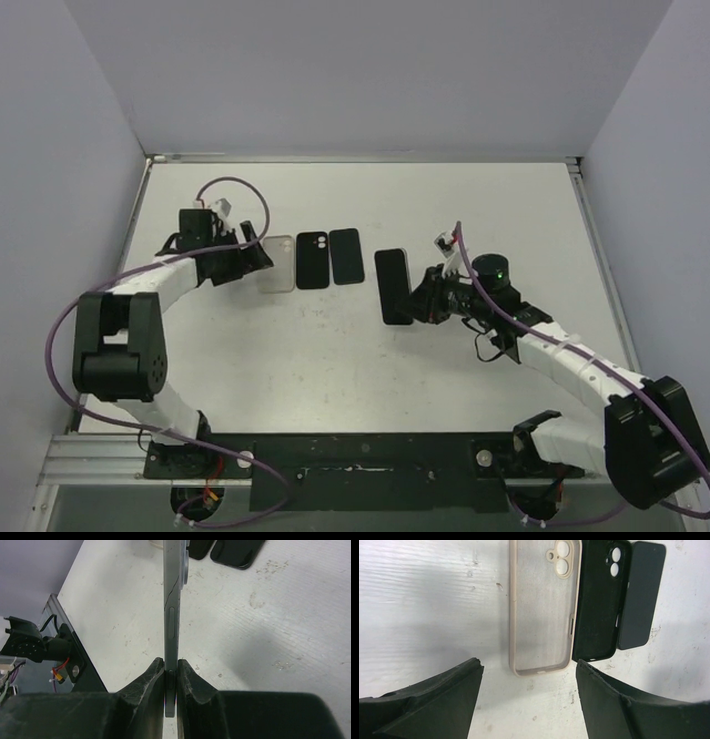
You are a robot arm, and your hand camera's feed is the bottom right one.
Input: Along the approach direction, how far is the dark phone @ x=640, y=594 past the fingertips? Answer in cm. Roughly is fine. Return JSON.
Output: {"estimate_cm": 13}
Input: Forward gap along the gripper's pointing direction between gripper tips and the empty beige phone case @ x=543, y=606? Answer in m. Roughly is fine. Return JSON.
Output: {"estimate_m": 0.07}
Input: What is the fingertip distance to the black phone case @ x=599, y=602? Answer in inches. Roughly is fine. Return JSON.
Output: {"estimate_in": 5}
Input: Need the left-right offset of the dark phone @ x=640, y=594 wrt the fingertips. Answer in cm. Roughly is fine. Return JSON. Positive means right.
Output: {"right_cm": 15}
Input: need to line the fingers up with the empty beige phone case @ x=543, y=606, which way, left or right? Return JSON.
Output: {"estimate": "right"}
